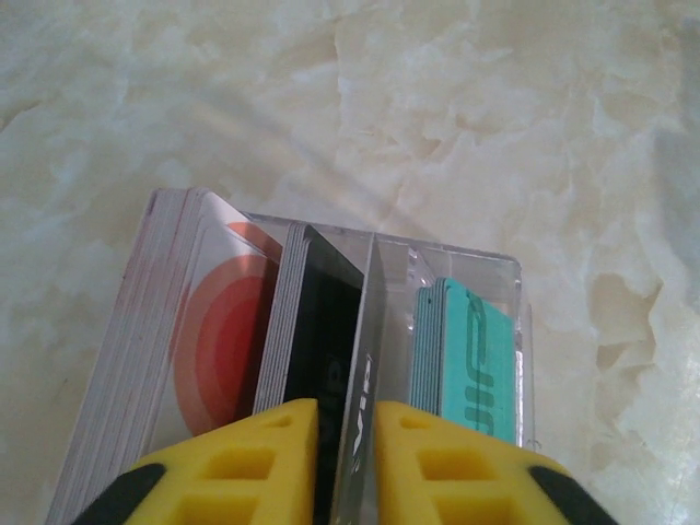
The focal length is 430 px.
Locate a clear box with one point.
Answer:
[459, 268]

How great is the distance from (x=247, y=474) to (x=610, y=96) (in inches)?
9.10

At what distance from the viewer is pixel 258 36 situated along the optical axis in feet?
0.779

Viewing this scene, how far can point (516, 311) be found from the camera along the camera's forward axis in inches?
6.12

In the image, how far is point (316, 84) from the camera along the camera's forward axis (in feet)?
0.729

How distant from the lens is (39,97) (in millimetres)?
232

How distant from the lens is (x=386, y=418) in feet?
0.266

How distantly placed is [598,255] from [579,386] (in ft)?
0.184

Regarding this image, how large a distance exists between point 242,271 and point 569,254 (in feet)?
0.456

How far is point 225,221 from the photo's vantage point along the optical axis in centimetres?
11.1

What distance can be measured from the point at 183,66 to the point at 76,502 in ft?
0.717

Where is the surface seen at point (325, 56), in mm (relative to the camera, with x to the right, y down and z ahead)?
(-9, -112, 229)

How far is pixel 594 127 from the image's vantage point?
0.201 metres

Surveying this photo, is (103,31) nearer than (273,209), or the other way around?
(273,209)

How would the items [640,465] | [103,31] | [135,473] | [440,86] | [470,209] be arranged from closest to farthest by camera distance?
1. [135,473]
2. [640,465]
3. [470,209]
4. [440,86]
5. [103,31]

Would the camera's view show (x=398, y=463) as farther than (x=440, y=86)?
No

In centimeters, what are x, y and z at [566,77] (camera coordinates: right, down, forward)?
(11.2, -9.5, 21.3)

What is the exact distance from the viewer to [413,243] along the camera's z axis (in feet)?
0.427

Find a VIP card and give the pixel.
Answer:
(366,362)
